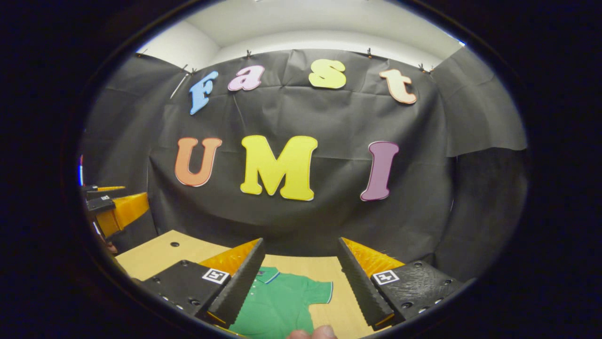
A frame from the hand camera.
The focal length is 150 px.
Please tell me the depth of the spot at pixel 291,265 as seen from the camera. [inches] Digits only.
22.9
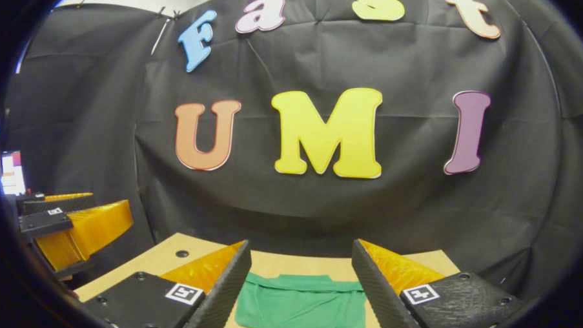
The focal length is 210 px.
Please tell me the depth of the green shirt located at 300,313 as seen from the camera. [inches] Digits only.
14.8
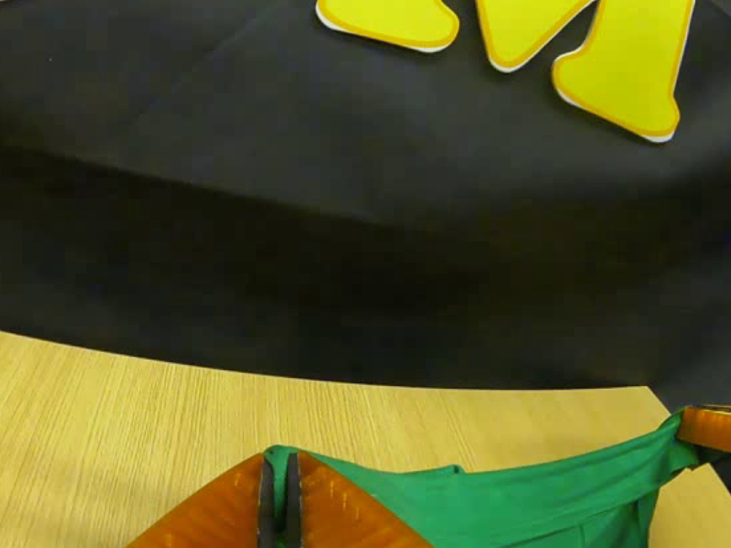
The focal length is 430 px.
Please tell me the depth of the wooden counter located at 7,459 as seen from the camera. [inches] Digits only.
6.5
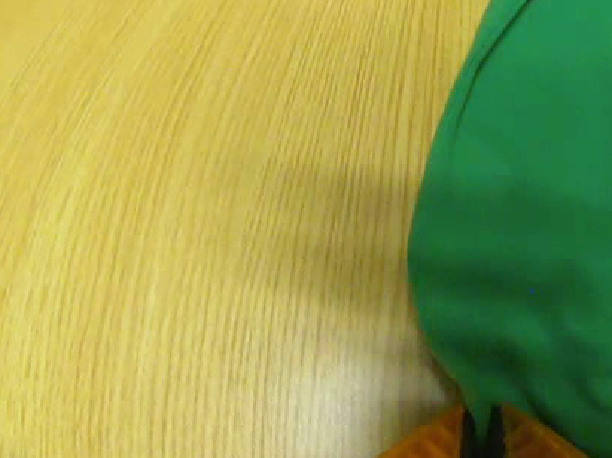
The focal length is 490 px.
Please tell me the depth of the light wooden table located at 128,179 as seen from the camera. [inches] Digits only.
7.0
